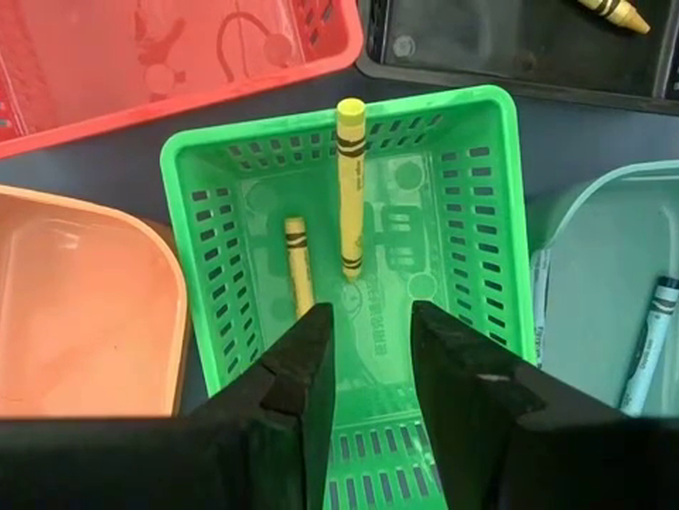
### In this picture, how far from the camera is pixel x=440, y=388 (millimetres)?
about 85 millimetres

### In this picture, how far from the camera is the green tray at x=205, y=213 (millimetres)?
about 162 millimetres

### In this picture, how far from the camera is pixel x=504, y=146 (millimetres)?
about 148 millimetres

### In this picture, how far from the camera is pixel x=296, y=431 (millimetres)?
about 56 millimetres

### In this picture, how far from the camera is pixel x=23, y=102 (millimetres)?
about 183 millimetres

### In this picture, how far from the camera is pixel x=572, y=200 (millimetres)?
about 152 millimetres

